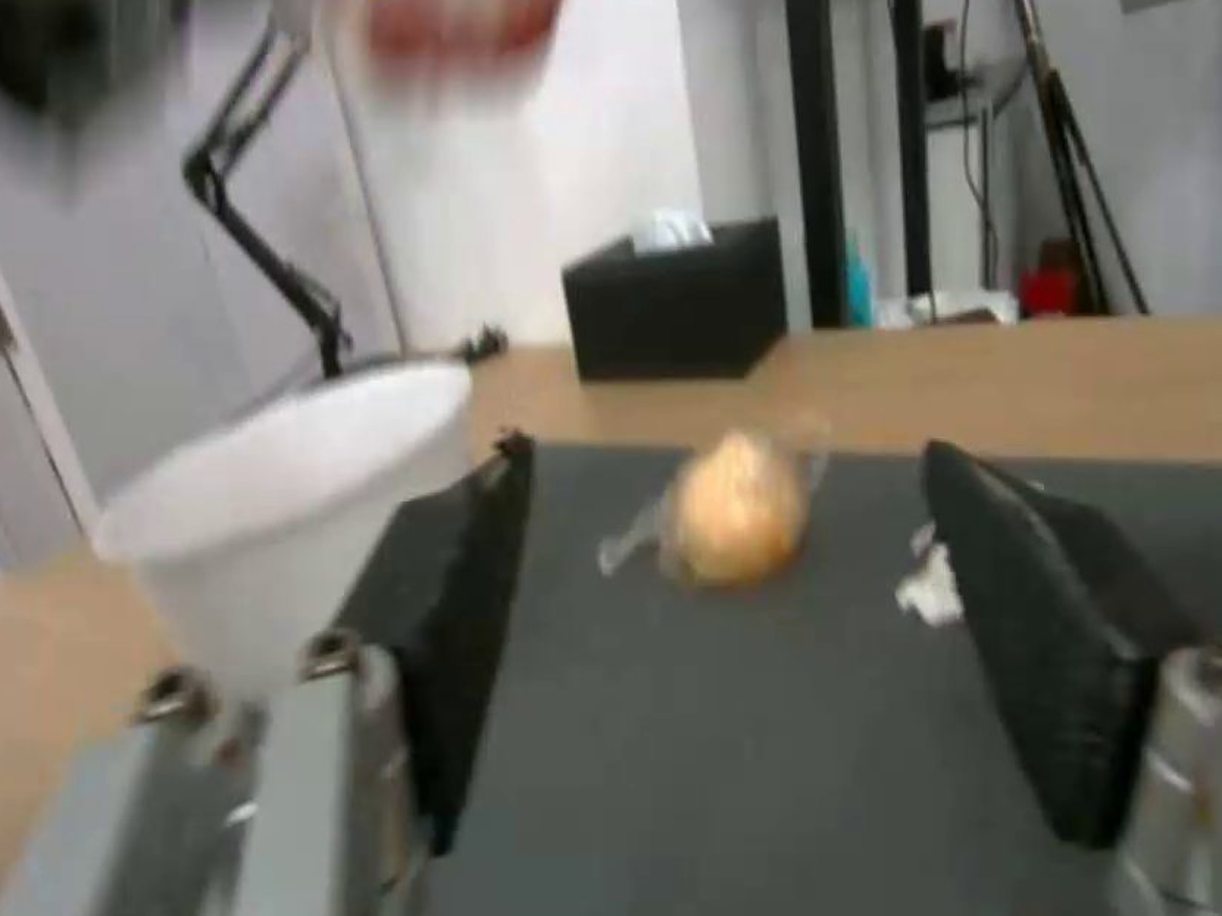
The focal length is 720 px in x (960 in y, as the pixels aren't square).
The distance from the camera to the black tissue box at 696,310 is 69.8cm.
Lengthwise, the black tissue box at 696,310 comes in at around 22.4cm.
